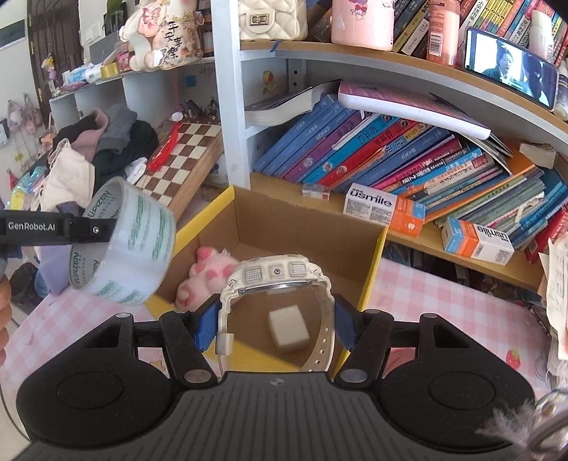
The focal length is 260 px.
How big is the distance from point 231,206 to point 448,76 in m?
0.379

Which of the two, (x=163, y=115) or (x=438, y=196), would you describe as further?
(x=163, y=115)

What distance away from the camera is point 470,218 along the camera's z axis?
1.286ft

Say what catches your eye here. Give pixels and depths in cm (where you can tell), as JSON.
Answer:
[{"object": "white watch", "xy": [277, 280], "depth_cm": 12.3}, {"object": "yellow box", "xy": [369, 270]}, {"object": "tape roll", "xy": [124, 248], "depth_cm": 14.7}]

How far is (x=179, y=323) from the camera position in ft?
0.283

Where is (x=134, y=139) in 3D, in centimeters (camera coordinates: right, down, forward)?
(-34.1, -23.5, 55.1)

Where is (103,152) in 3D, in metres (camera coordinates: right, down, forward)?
(-0.392, -0.193, 0.495)

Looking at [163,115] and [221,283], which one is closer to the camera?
[221,283]

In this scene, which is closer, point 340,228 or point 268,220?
point 340,228

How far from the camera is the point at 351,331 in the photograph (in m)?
0.095

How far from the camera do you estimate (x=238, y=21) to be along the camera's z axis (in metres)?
0.314

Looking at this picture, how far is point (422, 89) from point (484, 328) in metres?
0.484

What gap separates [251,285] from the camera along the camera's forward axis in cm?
12.3

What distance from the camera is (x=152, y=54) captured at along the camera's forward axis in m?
0.342

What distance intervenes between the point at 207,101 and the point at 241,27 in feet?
1.561

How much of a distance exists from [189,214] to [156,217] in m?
0.386

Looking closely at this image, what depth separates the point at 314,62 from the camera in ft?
1.787

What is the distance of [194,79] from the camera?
733 millimetres
